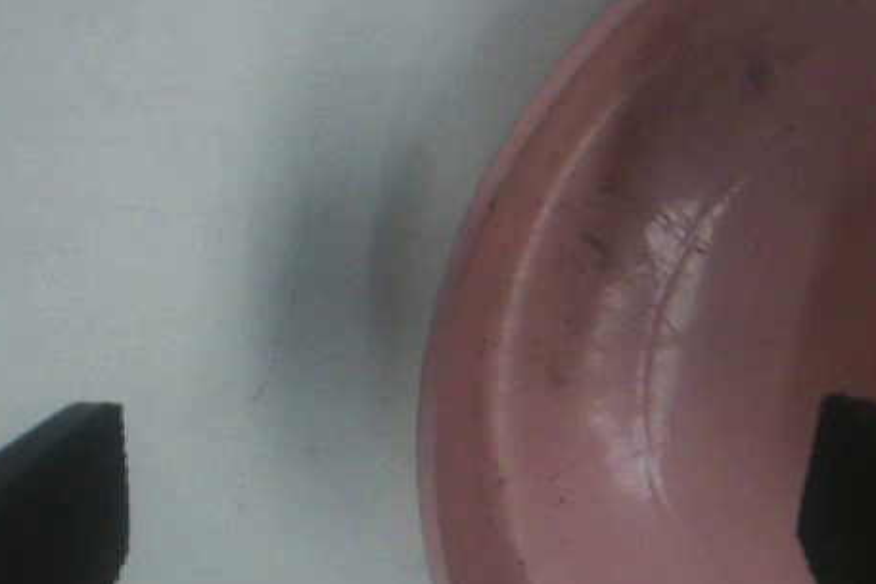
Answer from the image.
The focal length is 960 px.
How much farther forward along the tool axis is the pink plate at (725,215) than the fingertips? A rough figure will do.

2 inches

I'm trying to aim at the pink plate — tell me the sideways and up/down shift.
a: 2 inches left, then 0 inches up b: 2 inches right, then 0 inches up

b

